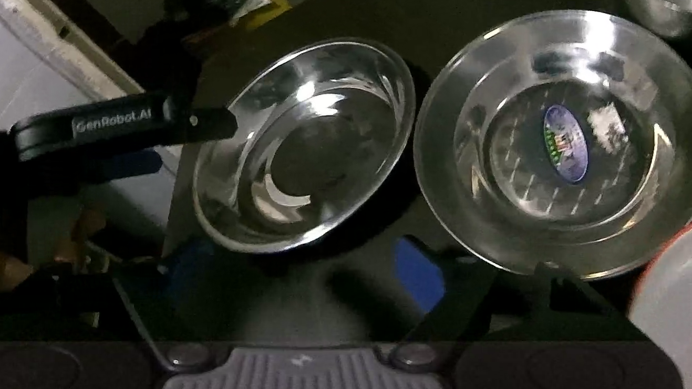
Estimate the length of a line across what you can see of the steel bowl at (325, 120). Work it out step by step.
Physical span: about 15.6 cm
Edge pixels: (212, 237), (396, 53)
Apparent span = sqrt((396 - 212)^2 + (237 - 53)^2) = 260 px
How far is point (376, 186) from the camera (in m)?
0.187
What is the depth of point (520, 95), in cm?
19.2
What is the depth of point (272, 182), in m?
0.263
